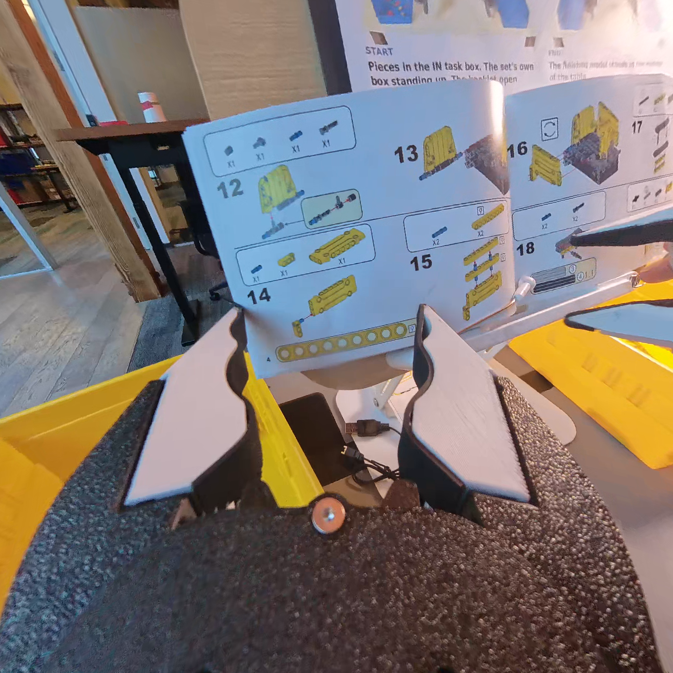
Prompt: 0.24 metres — is point (317, 49) closer than that to the camera?
Response: yes

Prompt: 1.1 metres — is point (176, 103) closer than that to the camera?
Response: no

Prompt: 0.27 metres — is point (541, 225) closer than that to the camera?
Response: yes

